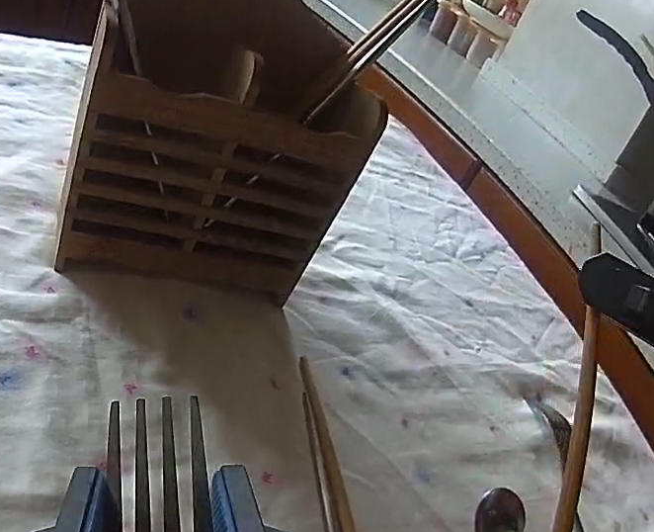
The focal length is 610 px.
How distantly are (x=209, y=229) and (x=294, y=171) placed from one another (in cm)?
5.6

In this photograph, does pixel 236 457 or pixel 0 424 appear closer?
pixel 0 424

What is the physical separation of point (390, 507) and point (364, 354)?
10.6 centimetres

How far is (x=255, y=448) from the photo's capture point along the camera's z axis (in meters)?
0.276

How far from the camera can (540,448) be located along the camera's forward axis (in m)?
0.391

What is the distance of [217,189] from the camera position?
1.000ft

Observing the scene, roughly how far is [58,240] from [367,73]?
2.498 ft

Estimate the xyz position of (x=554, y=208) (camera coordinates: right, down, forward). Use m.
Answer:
(0.264, -0.069, 0.664)

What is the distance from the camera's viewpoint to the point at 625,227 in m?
0.722

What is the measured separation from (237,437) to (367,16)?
1.010 meters

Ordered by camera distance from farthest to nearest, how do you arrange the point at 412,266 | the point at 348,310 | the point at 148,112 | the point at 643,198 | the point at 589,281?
the point at 643,198, the point at 412,266, the point at 348,310, the point at 148,112, the point at 589,281

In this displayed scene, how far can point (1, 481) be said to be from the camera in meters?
0.199

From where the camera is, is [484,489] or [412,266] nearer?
[484,489]

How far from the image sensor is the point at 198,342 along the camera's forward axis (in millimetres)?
310

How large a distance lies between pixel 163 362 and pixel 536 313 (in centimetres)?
37.3

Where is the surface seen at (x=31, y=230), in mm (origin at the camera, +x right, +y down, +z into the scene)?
(-166, -22, 317)

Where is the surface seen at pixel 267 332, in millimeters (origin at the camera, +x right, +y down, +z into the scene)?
(-34, 38, 344)

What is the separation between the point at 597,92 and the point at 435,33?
464 mm

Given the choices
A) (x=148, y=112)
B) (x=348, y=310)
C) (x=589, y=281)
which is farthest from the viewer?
(x=348, y=310)

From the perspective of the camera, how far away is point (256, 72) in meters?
0.272

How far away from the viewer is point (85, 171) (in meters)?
0.276

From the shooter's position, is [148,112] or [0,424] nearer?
[0,424]

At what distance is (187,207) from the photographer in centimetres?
30.6
